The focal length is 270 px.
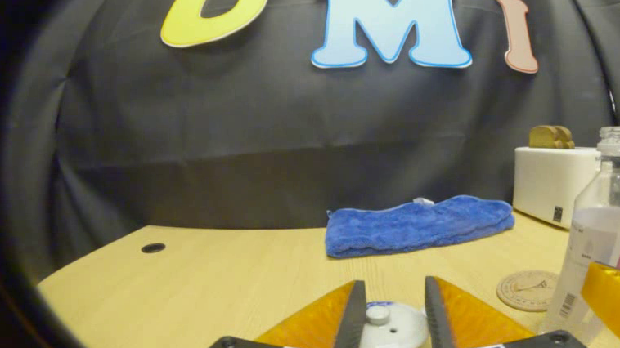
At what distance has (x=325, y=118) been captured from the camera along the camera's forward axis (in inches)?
21.33

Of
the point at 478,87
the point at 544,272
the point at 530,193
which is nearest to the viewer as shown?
the point at 544,272

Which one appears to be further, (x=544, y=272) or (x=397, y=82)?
(x=397, y=82)

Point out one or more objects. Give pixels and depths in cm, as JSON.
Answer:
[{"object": "bottle", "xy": [608, 218], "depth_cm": 7.1}, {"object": "blue towel", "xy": [416, 225], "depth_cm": 45.3}, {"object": "coaster", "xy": [527, 289], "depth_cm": 19.0}]

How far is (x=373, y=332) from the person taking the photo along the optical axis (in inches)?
4.74

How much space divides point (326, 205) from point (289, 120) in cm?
22.2

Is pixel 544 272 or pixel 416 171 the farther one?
pixel 416 171

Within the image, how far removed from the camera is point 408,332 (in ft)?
0.378

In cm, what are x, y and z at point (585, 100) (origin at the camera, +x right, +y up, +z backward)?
(84.4, 27.6, -44.7)

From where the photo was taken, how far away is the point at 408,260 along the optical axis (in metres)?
0.360

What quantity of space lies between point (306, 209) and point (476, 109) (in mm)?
479

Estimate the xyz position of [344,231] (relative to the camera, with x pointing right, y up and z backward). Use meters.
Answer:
(0.059, -0.117, -0.456)

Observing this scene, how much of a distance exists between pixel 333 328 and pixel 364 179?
481 millimetres

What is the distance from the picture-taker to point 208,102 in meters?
0.557

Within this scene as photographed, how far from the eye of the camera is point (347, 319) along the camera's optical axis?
9.7cm

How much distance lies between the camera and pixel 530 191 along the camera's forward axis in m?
0.413

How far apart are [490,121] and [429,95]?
0.176 m

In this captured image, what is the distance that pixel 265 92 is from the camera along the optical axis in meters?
0.545
